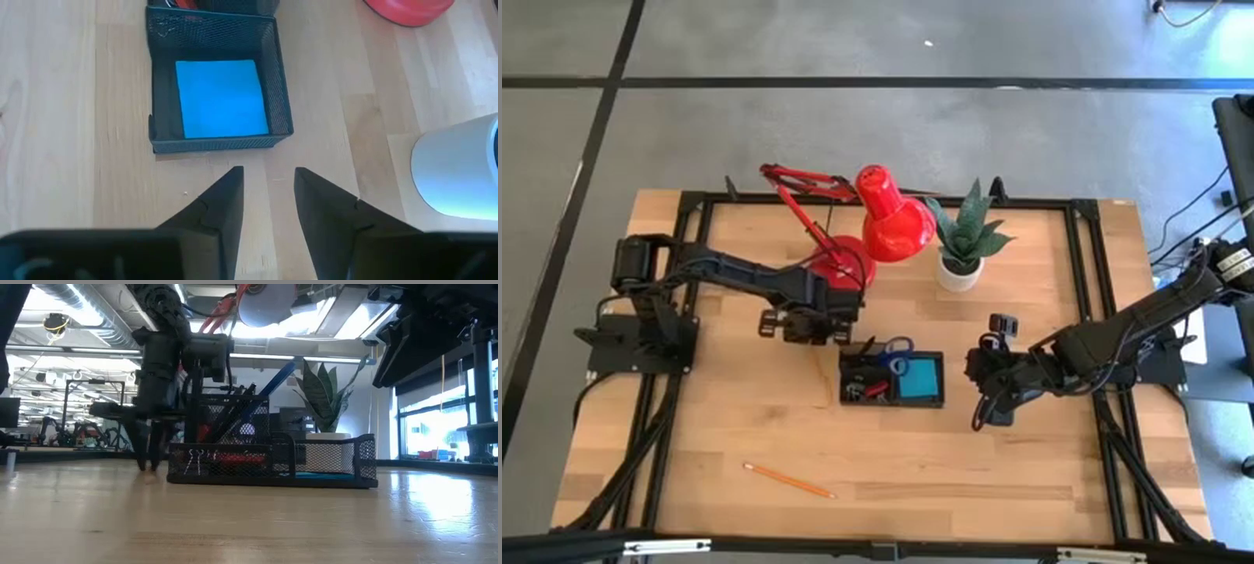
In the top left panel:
Pixel (443,89) sits 311 millimeters from the camera.
Of the white pot @ (460,175) and pixel (22,172), the one sitting further away is the white pot @ (460,175).
In camera coordinates, pixel (147,105) has a depth of 224 millimeters.
Pixel (460,131) lies at roughly 236 millimeters from the camera.
From pixel (22,172) to the white pot @ (460,175) it is 364 millimeters.
